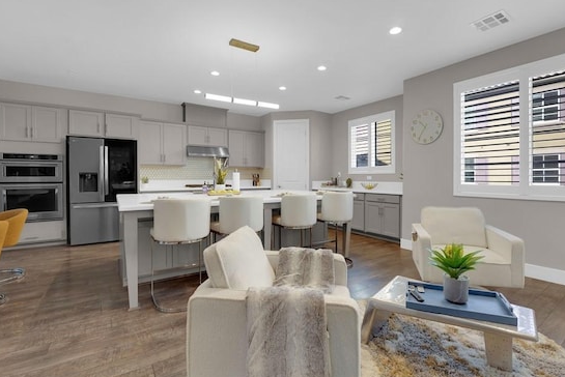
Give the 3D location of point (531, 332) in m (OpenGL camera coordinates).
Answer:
(1.27, -0.73, -1.38)

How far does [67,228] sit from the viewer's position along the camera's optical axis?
4787 mm

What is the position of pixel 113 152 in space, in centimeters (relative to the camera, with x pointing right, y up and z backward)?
(-299, 65, -510)

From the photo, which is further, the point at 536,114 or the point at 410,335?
the point at 536,114

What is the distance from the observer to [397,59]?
3.60m

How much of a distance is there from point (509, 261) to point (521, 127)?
69.2 inches

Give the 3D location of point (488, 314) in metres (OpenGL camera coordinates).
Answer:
(1.12, -0.68, -1.48)

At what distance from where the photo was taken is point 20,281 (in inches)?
127

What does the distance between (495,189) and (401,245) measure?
161 centimetres

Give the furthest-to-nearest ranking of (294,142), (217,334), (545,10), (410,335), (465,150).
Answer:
1. (294,142)
2. (465,150)
3. (545,10)
4. (410,335)
5. (217,334)

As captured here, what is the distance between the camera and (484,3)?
7.80 feet

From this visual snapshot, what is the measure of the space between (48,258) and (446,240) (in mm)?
5149

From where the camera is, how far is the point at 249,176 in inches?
278

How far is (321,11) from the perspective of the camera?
8.50 feet

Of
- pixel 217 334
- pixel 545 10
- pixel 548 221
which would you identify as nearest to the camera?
pixel 217 334

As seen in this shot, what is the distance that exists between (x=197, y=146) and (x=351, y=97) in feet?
11.2

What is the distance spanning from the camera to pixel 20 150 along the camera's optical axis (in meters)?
4.57

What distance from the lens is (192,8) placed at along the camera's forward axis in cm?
258

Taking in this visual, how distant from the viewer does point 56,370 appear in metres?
1.78

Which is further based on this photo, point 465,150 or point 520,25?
point 465,150

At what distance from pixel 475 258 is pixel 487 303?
284 millimetres

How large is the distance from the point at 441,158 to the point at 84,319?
444 centimetres

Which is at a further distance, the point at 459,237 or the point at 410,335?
the point at 459,237
